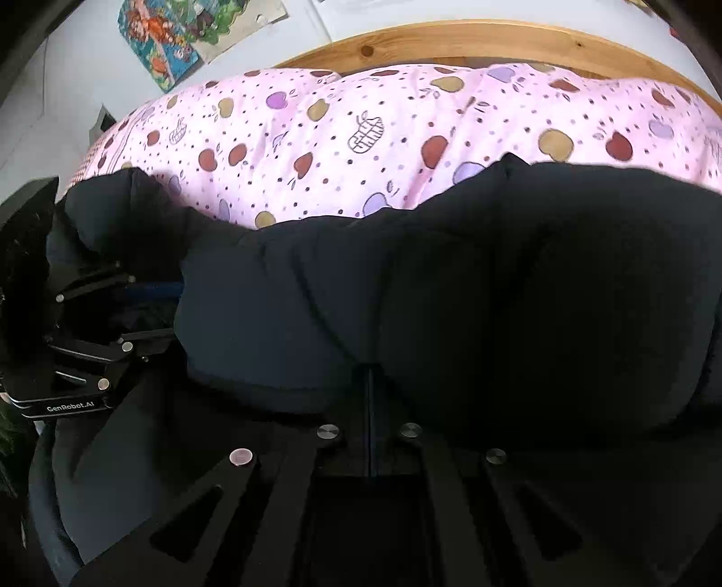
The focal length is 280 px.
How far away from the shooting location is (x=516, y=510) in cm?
4.6

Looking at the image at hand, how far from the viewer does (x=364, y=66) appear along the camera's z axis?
28.8cm

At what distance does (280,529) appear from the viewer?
0.043m

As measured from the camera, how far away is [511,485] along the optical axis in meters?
0.057

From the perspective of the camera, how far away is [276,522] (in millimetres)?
46
